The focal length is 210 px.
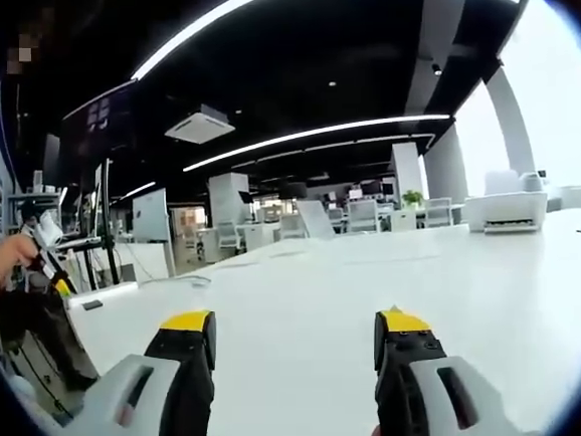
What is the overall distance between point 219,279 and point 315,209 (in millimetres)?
1323

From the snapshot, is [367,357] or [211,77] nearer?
[367,357]

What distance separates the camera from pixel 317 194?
551.5 cm

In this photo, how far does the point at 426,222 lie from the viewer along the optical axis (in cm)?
267.5

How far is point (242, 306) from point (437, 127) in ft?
18.682

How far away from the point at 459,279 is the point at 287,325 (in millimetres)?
324

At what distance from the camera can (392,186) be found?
515.7 cm

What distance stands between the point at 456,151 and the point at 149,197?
5.778 m

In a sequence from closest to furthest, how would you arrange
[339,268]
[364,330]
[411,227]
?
[364,330], [339,268], [411,227]

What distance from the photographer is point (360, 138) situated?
476.8 cm

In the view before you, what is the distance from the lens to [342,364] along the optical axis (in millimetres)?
168

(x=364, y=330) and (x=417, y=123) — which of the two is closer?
(x=364, y=330)

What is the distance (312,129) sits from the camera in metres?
4.103

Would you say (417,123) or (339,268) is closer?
(339,268)

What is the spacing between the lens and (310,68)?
2.332 m

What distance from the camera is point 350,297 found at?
0.335 meters

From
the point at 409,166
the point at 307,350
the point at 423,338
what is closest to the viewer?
the point at 423,338

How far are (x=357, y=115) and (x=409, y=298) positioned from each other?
430.8 cm

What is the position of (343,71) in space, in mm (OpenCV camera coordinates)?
(730, -2062, 2389)

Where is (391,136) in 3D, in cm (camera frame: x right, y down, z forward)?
(255.0, -208.5, 463.7)

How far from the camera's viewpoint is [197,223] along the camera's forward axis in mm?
5153

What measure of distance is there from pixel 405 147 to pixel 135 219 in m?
6.162

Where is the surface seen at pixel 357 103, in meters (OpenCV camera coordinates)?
(1.211, -2.090, 3.324)
